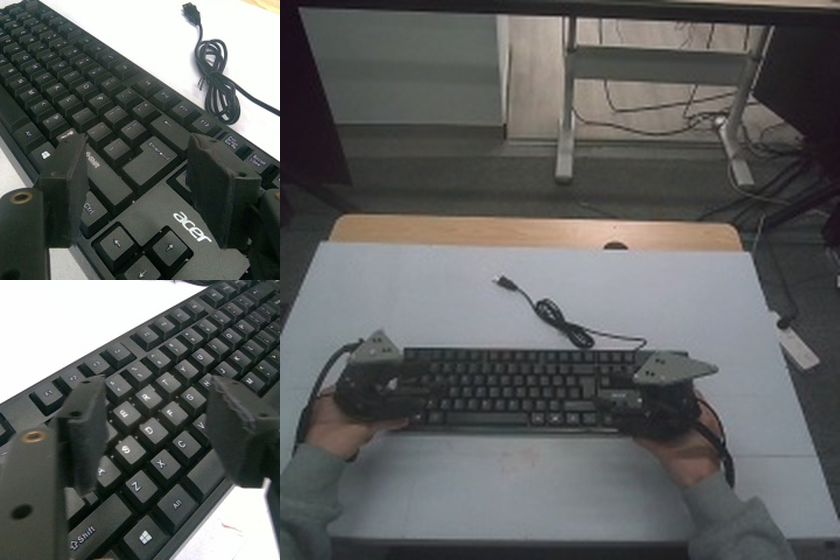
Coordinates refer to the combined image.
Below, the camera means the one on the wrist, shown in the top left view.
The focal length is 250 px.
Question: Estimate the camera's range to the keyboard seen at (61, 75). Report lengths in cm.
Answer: 21.1 centimeters

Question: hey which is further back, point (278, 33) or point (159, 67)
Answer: Point (278, 33)

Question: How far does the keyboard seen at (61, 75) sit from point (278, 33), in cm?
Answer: 26.1 centimeters

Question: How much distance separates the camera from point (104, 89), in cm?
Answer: 20.0 centimeters

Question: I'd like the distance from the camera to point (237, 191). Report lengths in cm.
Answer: 7.4 centimeters

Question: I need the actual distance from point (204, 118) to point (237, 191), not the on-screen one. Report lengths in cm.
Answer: 11.6 centimeters

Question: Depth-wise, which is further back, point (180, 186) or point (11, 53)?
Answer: Point (11, 53)

